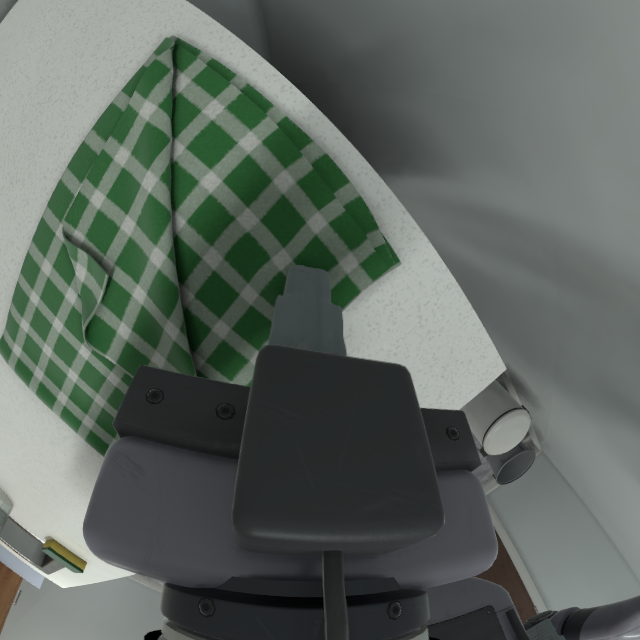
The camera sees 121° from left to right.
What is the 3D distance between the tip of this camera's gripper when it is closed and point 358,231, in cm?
5.3

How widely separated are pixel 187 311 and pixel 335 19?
1.707ft

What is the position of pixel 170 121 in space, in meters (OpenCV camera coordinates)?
(-0.090, -0.119, 0.138)

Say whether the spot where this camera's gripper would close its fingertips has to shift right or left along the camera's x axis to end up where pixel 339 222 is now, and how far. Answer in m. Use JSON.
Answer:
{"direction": "right", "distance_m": 0.020}

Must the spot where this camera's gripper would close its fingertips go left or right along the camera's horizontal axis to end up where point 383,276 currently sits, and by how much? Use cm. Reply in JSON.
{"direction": "right", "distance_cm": 4.9}

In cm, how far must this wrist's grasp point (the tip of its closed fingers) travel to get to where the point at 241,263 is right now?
5.0

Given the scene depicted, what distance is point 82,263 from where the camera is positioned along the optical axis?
0.533ft

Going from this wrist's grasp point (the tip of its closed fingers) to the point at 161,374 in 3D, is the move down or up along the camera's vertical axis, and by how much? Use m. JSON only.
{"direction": "down", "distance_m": 0.030}

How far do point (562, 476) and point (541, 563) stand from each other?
579 millimetres

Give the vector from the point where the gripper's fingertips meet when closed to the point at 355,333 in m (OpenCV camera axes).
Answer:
(0.032, 0.025, 0.049)

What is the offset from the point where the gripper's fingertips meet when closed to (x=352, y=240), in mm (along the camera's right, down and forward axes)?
(28, -32, 21)

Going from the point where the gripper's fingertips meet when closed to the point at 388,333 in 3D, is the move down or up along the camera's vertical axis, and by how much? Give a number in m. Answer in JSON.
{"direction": "down", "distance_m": 0.025}

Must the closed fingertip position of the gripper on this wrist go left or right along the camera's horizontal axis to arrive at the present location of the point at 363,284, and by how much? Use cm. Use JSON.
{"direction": "right", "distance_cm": 3.5}

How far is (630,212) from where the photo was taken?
0.18 metres

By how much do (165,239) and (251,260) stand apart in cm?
5.5

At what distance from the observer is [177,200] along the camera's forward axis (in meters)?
0.16

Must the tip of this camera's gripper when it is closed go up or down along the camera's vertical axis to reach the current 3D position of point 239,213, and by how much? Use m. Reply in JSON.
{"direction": "up", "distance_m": 0.048}

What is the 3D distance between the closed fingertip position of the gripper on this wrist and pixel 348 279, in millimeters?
40

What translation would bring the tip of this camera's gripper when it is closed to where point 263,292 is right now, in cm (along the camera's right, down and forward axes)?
(-2.7, -0.1, 2.7)

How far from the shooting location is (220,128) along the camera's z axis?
0.15 m
